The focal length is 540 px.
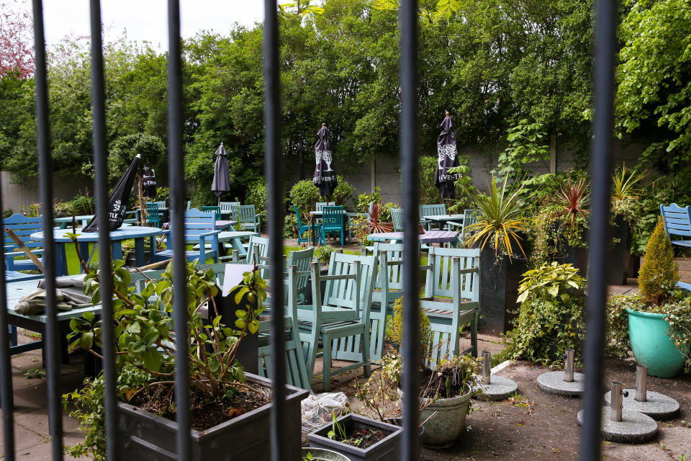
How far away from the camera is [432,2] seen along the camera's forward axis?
12.1 m

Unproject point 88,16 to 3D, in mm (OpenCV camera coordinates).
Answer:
(-342, -285, 716)

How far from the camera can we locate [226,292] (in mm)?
2898

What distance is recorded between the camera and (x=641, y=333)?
3.68 meters

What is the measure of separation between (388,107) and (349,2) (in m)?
4.55

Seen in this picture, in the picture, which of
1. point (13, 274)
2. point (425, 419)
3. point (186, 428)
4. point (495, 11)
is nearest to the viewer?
point (186, 428)

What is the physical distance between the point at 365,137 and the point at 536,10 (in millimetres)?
4964

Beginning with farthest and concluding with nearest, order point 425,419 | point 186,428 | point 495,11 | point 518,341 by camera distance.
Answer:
point 495,11 → point 518,341 → point 425,419 → point 186,428

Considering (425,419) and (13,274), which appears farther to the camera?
(13,274)

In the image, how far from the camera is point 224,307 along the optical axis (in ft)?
9.49

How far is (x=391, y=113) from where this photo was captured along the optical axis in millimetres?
14031

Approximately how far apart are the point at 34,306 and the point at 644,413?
3471 millimetres

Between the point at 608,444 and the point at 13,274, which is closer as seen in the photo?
the point at 608,444

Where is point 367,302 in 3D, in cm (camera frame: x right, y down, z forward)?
(16, 52, 392)

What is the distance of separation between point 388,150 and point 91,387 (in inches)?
502

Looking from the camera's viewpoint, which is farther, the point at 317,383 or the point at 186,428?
the point at 317,383

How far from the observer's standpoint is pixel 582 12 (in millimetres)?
10664

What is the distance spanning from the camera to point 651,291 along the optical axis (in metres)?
3.74

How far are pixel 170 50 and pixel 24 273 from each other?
20.4 ft

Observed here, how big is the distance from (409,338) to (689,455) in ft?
9.08

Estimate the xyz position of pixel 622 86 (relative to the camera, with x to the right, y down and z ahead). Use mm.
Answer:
(3994, -2072, 7758)

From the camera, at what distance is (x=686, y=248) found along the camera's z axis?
8695 millimetres

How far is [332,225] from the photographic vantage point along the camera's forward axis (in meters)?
10.3
